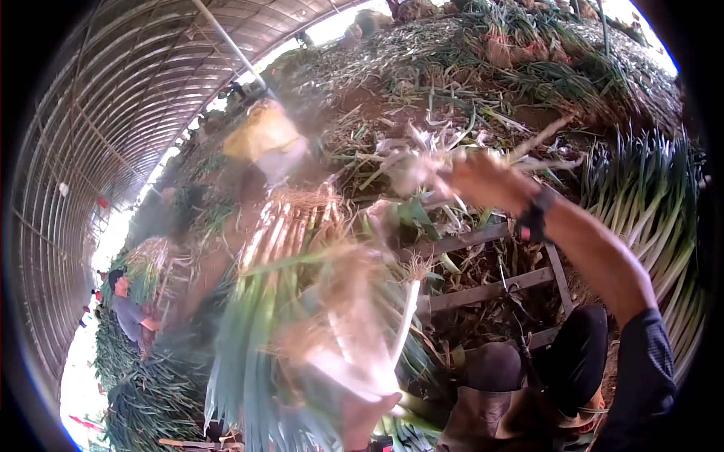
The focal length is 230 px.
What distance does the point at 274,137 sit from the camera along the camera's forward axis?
146.6 centimetres

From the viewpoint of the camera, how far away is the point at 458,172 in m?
0.322

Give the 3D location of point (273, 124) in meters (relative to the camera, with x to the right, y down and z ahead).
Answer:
(-0.626, -0.779, 1.415)

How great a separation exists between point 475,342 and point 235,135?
1.818 m

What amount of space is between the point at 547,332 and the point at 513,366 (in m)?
0.234

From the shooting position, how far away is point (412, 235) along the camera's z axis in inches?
39.81

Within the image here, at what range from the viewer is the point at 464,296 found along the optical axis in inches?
21.36

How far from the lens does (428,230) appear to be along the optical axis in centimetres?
76.6

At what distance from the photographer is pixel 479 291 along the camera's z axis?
0.531 metres

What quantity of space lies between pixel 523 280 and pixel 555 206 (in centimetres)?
37.9

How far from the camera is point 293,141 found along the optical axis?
1.643 m

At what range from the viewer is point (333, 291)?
573 mm

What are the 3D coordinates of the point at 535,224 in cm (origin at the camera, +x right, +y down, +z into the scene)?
(21.8, -1.4, 23.3)

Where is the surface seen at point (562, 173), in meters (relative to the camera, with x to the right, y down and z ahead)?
(0.955, -0.294, 0.766)

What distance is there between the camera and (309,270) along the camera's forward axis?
637 millimetres
